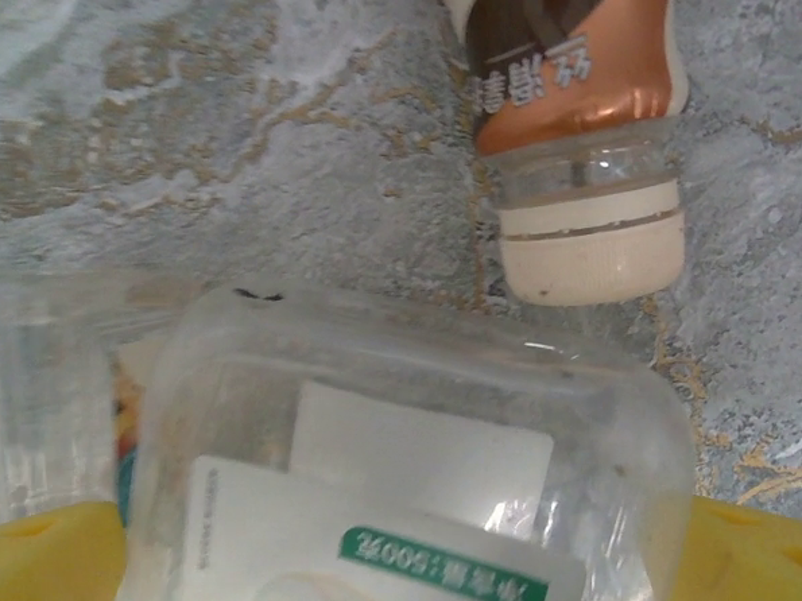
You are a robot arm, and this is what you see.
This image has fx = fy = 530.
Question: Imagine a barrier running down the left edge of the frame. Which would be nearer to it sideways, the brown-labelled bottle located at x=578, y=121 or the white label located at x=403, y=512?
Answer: the white label

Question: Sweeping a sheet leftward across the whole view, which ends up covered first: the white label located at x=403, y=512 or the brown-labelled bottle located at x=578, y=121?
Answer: the brown-labelled bottle

